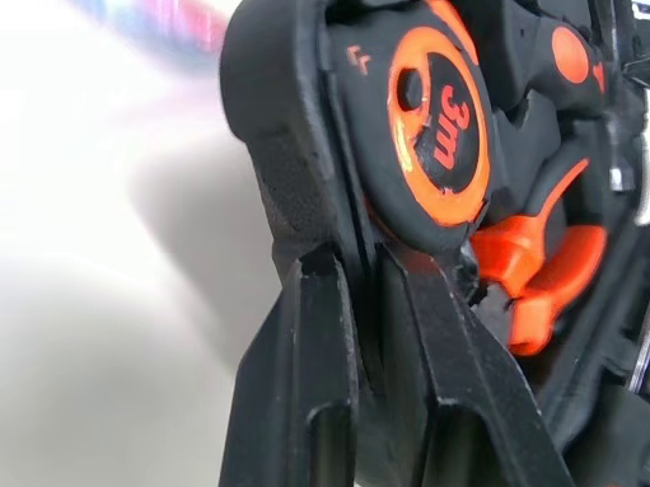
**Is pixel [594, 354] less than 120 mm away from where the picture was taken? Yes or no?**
no

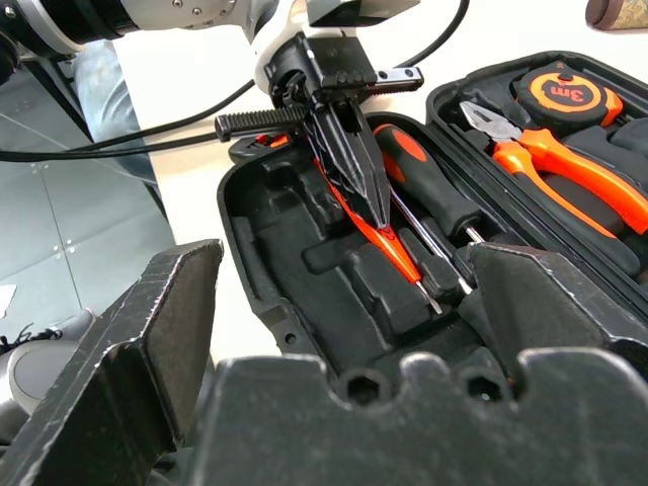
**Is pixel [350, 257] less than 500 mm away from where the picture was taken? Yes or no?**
yes

